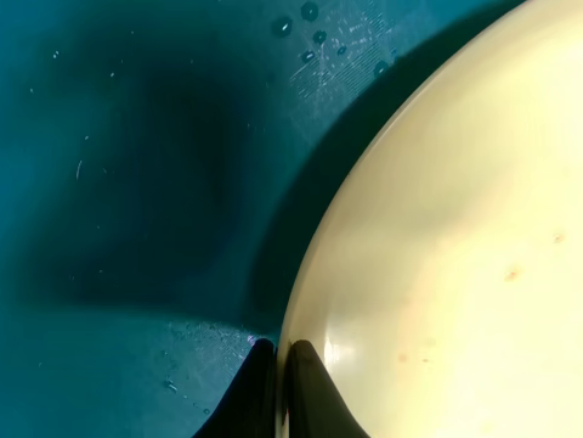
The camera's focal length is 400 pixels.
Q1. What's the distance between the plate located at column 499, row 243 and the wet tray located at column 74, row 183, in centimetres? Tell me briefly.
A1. approx 10.7 cm

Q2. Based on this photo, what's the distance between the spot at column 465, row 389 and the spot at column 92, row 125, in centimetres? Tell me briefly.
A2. I get 12.1 cm.

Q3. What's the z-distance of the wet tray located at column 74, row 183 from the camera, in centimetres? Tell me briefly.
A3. That's 8.7 cm.

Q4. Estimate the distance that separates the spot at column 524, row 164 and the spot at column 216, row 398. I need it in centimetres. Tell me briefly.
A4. approx 10.2 cm

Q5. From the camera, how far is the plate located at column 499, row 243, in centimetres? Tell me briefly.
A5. Roughly 10.6 cm.

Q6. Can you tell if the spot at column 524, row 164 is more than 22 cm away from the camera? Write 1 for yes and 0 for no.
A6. 0

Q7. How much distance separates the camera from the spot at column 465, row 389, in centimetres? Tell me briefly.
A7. 11.5 cm or so.

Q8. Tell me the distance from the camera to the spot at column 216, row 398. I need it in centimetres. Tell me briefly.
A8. I'd estimate 10.8 cm.

